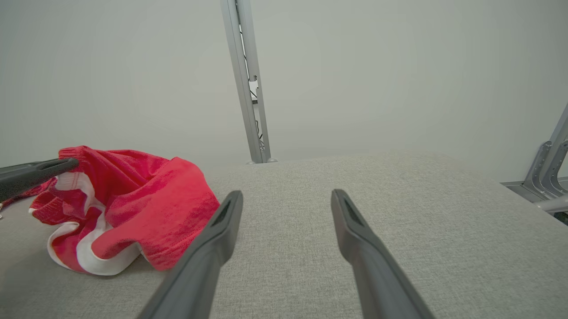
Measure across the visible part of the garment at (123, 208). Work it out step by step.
Actual span ≈ 13.9 cm
Endpoints: (118, 272), (129, 150)
Span in the image = √((129 − 118)² + (272 − 150)²) = 122 px
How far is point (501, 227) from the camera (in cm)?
22.3
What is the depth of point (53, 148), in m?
0.70
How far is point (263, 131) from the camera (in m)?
0.71
